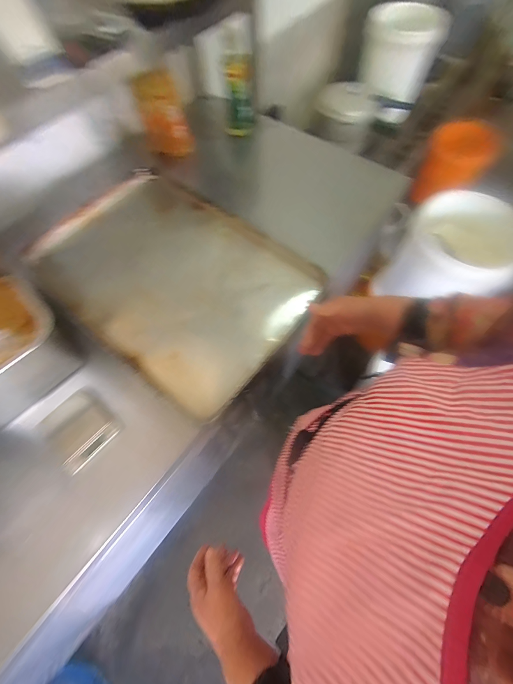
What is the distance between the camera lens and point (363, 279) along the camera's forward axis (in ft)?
3.97

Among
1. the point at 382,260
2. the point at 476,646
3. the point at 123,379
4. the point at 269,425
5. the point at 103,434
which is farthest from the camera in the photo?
the point at 269,425

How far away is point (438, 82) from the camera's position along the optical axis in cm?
189.7

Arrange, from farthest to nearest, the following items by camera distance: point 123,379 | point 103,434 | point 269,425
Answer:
point 269,425, point 123,379, point 103,434

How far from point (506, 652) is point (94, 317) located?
0.66 metres

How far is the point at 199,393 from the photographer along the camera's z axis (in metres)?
0.53

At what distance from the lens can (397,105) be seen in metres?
1.30

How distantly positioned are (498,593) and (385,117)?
1.76 m

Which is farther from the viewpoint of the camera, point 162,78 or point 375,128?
point 375,128

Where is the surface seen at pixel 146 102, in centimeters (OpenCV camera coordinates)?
(-28.7, -62.9, 73.2)

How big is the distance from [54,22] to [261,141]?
0.57m

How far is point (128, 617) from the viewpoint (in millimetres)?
979

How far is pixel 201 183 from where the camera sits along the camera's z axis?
100.2 centimetres

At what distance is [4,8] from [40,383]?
61.0 cm

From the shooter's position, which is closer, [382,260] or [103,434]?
[103,434]

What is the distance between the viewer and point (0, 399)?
0.51 metres

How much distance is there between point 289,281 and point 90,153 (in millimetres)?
733

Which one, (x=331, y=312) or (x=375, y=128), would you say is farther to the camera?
(x=375, y=128)

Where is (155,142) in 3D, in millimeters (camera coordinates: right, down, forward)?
(-302, -596, 835)

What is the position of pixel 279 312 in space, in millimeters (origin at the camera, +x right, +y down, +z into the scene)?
(49, -62, 589)

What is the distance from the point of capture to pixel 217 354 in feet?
1.87

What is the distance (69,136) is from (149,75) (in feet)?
0.93

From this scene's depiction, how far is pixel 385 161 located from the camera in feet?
5.61
